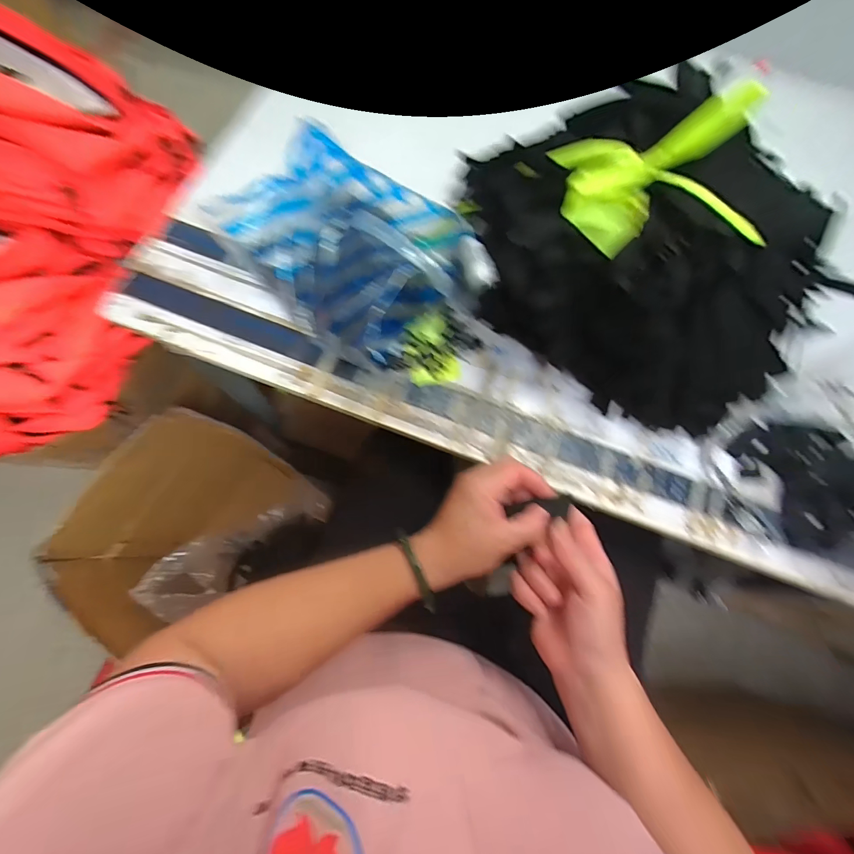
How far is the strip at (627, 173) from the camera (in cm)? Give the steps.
Edge pixels: (561, 214), (766, 88)
True span ≈ 22.9 cm
Apparent span = √((766 − 561)² + (214 − 88)²) = 241 px
Focal length ≈ 400 px
Depth = focal length × true span / apparent span = 400 × 22.9 / 241 = 38.0 cm
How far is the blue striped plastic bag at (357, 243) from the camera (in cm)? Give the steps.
Edge pixels: (288, 146), (466, 314)
True span ≈ 29.7 cm
Apparent span = √((466 − 288)² + (314 − 146)²) = 245 px
Depth = focal length × true span / apparent span = 400 × 29.7 / 245 = 48.5 cm
